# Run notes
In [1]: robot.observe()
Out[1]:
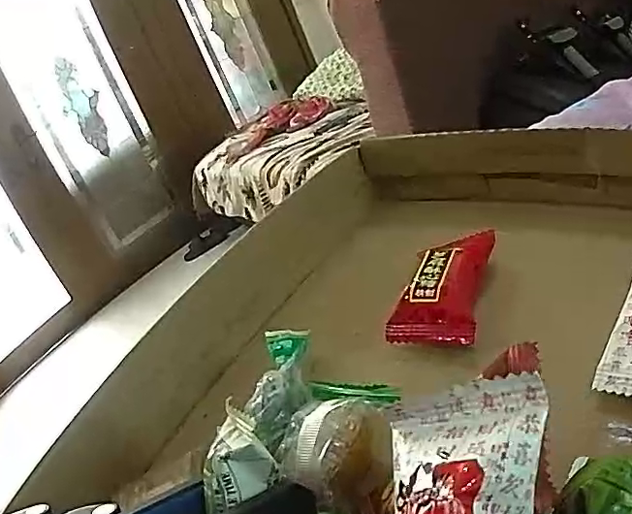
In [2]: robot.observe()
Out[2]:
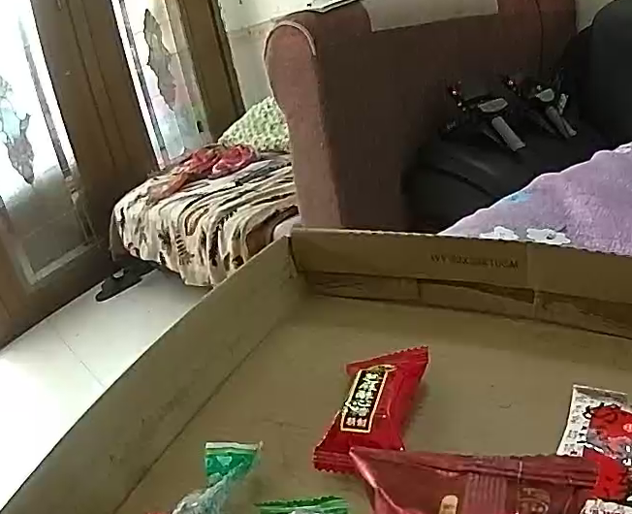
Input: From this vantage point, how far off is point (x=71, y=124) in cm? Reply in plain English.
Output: 281 centimeters or so.
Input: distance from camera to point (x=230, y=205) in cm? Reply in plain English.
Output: That's 190 centimeters.
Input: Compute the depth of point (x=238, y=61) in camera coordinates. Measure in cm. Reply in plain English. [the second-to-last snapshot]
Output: Roughly 317 centimeters.
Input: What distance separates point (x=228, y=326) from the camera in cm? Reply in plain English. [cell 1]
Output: Point (x=228, y=326) sits about 26 centimeters away.
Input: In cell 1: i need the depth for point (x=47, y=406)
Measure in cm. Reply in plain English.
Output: It's 230 centimeters away.
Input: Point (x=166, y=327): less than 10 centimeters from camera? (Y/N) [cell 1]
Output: N
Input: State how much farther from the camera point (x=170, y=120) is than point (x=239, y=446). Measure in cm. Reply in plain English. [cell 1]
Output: Roughly 286 centimeters.
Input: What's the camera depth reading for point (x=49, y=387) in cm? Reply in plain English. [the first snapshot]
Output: 245 centimeters from the camera.
